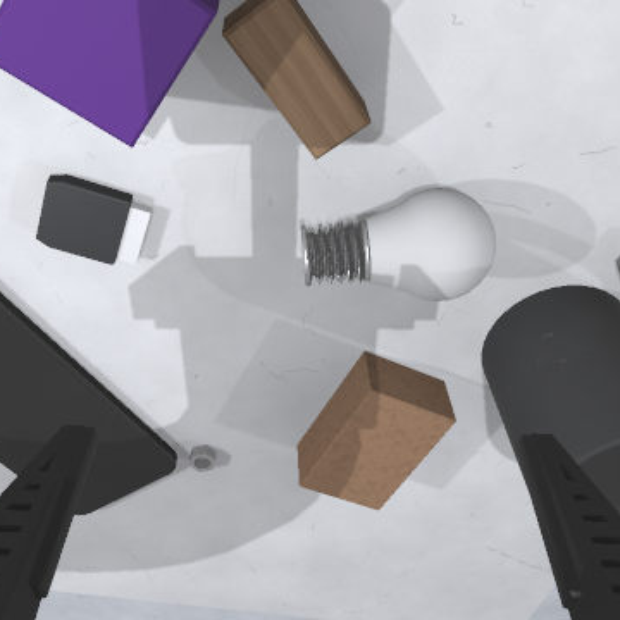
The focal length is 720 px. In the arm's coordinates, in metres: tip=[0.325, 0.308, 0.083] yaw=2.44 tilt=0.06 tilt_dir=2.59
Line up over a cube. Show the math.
Cube: at (99, 54)
Going straight down, the gripper lands at: (284, 101)
Error right in the picture ≈ -0.055 m
Error up in the picture ≈ 0.024 m
Picture right, in the arm's axes = (cos(yaw), sin(yaw)) = (cos(2.44), sin(2.44)) = (-0.764, 0.645)
Picture up, in the arm's axes = (-sin(yaw), cos(yaw)) = (-0.645, -0.764)
Move = error right * picture right + error up * picture up = -0.055 * (-0.764, 0.645) + 0.024 * (-0.645, -0.764) = (0.027, -0.054) m
Goal = tip + move = (0.325, 0.308) + (0.027, -0.054) = (0.352, 0.254) m
Distance to move = sqrt(0.027^2 + (-0.054)^2) = 0.060 m
Lined up already (within 0.02 m)? 0.060 >= 0.02, so no
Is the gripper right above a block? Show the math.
Block: at (297, 71)
Going straight down, the gripper lands at: (284, 101)
Error right in the picture ≈ 0.004 m
Error up in the picture ≈ 0.011 m
Picture right, in the arm's axes = (cos(yaw), sin(yaw)) = (cos(2.44), sin(2.44)) = (-0.764, 0.645)
Picture up, in the arm's axes = (-sin(yaw), cos(yaw)) = (-0.645, -0.764)
Move = error right * picture right + error up * picture up = 0.004 * (-0.764, 0.645) + 0.011 * (-0.645, -0.764) = (-0.010, -0.006) m
Goal = tip + move = (0.325, 0.308) + (-0.010, -0.006) = (0.315, 0.302) m
Distance to move = sqrt((-0.010)^2 + (-0.006)^2) = 0.012 m
Lined up (within 0.02 m)? 0.012 < 0.02, so yes
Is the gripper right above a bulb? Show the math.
Bulb: at (409, 247)
Going straight down, the gripper lands at: (284, 101)
Error right in the picture ≈ 0.046 m
Error up in the picture ≈ -0.051 m
Picture right, in the arm's axes = (cos(yaw), sin(yaw)) = (cos(2.44), sin(2.44)) = (-0.764, 0.645)
Picture up, in the arm's axes = (-sin(yaw), cos(yaw)) = (-0.645, -0.764)
Move = error right * picture right + error up * picture up = 0.046 * (-0.764, 0.645) + (-0.051) * (-0.645, -0.764) = (-0.002, 0.069) m
Goal = tip + move = (0.325, 0.308) + (-0.002, 0.069) = (0.323, 0.377) m
Distance to move = sqrt((-0.002)^2 + 0.069^2) = 0.069 m
Lined up (within 0.02 m)? 0.069 >= 0.02, so no
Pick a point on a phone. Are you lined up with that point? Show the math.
Phone: at (4, 381)
Going straight down, the gripper lands at: (284, 101)
Error right in the picture ≈ -0.132 m
Error up in the picture ≈ -0.141 m
Picture right, in the arm's axes = (cos(yaw), sin(yaw)) = (cos(2.44), sin(2.44)) = (-0.764, 0.645)
Picture up, in the arm's axes = (-sin(yaw), cos(yaw)) = (-0.645, -0.764)
Move = error right * picture right + error up * picture up = -0.132 * (-0.764, 0.645) + (-0.141) * (-0.645, -0.764) = (0.192, 0.023) m
Goal = tip + move = (0.325, 0.308) + (0.192, 0.023) = (0.517, 0.331) m
Distance to move = sqrt(0.192^2 + 0.023^2) = 0.193 m
Lined up (within 0.02 m)? 0.193 >= 0.02, so no
